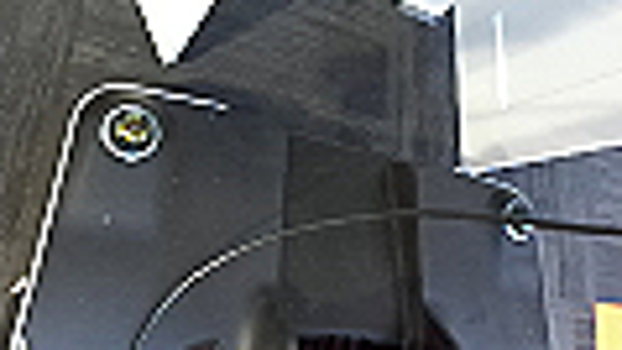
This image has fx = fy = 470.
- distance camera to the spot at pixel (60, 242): 385 mm
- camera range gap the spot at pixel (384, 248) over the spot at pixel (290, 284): 89 mm
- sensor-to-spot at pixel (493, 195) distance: 686 mm
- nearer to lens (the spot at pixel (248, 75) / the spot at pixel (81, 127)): the spot at pixel (81, 127)
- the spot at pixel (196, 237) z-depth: 448 mm
